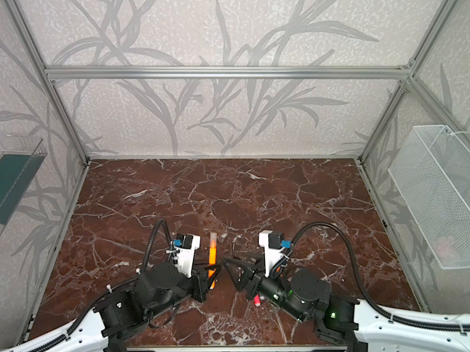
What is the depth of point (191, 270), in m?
0.638
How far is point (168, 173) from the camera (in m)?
1.190
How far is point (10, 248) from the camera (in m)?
0.846
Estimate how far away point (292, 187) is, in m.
1.147
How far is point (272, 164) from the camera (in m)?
1.222
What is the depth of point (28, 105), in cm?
92.0
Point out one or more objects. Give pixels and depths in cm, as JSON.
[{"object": "white wire mesh basket", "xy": [459, 225], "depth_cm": 78.5}]
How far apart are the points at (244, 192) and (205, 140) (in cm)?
27.4
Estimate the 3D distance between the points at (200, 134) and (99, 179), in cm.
44.1
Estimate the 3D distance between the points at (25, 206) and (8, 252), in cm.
14.9
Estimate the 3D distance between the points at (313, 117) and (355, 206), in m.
0.372
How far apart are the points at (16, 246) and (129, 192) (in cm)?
40.0
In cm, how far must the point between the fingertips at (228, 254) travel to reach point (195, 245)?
8.6
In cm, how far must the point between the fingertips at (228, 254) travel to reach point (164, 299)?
18.8
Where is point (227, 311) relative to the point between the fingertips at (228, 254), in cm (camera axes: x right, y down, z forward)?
0.7, 20.3, 15.9
